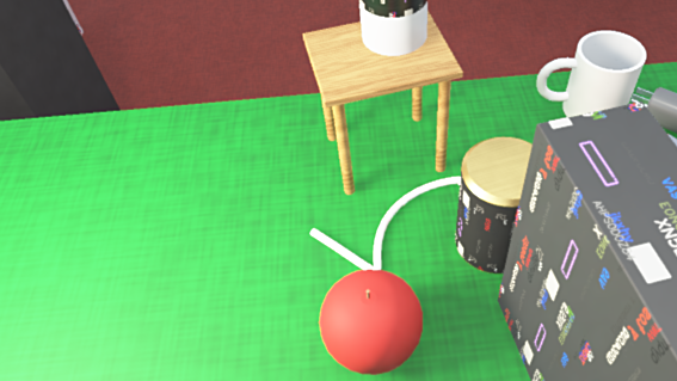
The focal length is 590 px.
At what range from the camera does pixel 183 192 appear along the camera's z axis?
633mm

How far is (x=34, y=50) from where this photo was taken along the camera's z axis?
1174 millimetres

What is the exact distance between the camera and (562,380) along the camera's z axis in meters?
0.398

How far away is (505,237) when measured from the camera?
0.483m

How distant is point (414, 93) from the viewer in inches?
24.97

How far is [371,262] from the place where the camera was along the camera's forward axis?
556 mm

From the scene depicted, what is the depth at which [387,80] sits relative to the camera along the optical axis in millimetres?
508

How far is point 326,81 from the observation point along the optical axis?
0.514 meters

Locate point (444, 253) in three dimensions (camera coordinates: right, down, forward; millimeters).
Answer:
(101, 59, 553)

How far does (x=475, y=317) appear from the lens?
511 mm
